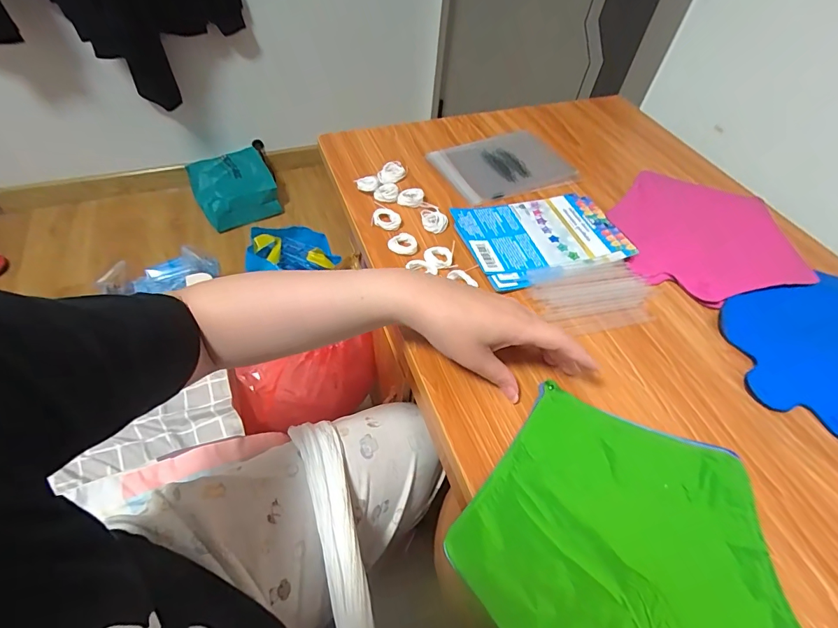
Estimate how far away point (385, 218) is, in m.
0.489
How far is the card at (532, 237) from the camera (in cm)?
49.7
